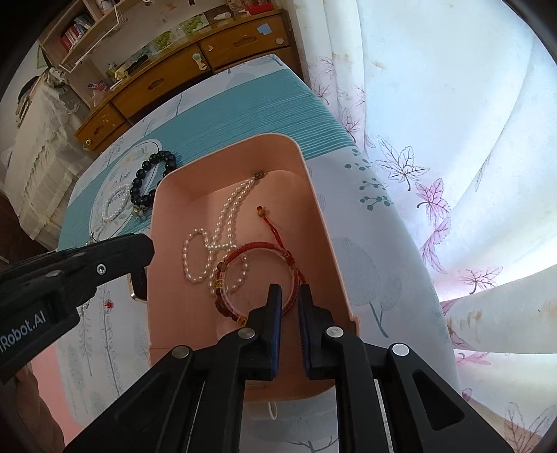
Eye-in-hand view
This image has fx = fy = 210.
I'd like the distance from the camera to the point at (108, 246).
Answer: 8.2 centimetres from the camera.
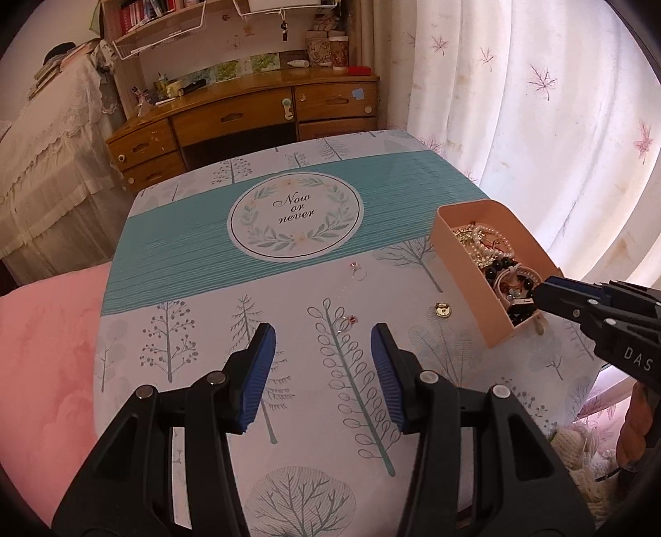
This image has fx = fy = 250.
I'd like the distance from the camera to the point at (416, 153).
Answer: 48.5 centimetres from the camera.
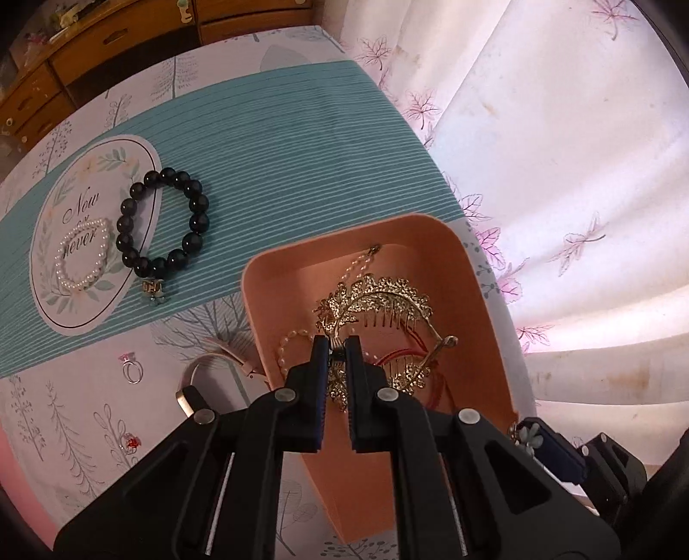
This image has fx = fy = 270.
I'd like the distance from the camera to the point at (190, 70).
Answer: 21.9 centimetres from the camera.
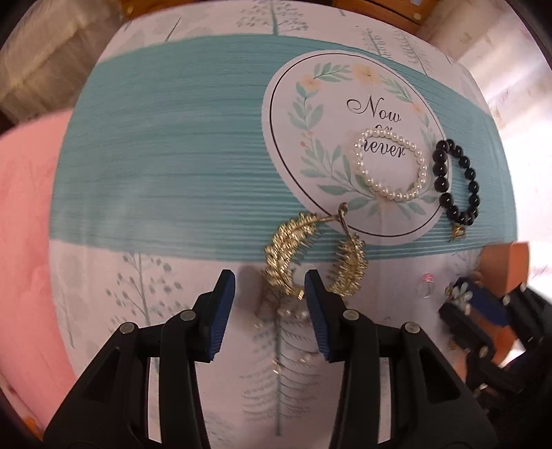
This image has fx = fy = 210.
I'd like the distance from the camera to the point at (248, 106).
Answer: 15.6 centimetres from the camera.
